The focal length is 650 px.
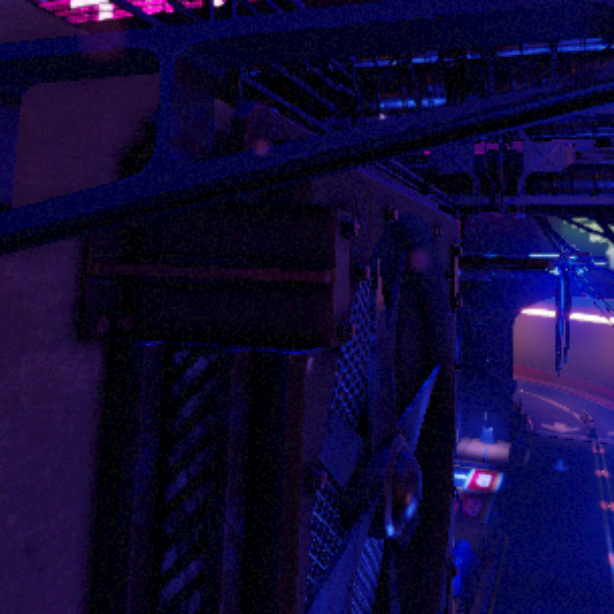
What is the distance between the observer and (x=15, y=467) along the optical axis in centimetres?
268

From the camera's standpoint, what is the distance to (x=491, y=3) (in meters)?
1.00

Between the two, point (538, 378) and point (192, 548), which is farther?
point (538, 378)

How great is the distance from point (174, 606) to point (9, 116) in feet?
7.37

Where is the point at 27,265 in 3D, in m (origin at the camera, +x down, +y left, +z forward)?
(-0.18, 1.10, 2.60)

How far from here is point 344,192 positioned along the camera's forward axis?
124 inches

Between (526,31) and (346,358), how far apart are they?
3.72 m

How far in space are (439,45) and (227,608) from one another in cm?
239

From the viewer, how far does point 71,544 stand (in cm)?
303

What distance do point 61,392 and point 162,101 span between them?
1.93 meters

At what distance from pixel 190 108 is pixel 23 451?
74.8 inches

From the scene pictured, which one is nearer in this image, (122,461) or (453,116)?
(453,116)

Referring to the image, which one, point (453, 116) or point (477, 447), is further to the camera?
point (477, 447)

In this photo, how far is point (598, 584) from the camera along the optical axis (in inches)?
1123

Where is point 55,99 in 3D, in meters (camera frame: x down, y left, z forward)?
(-0.87, 1.05, 2.62)

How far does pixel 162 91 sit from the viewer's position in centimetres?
125

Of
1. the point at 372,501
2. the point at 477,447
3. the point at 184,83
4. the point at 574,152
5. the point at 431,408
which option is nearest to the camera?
the point at 184,83

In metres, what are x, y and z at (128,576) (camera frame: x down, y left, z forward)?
(1.07, 0.73, 2.93)

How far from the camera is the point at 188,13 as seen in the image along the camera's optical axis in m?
3.74

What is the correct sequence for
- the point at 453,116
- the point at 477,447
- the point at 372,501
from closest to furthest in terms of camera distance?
the point at 453,116 → the point at 372,501 → the point at 477,447

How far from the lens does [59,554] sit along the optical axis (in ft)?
9.74

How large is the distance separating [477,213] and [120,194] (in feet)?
50.6

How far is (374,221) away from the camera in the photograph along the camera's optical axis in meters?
3.65
